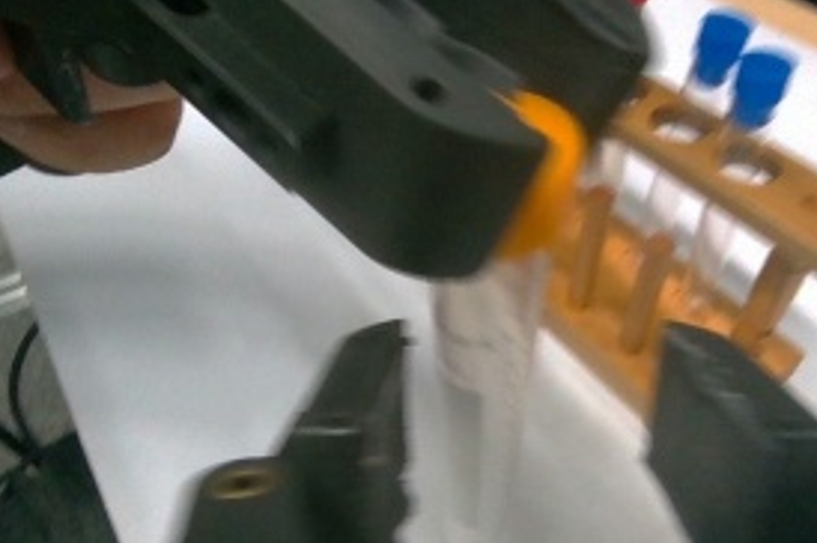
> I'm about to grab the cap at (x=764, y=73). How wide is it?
0.5 inches wide.
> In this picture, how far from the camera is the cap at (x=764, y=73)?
7.4 inches or so.
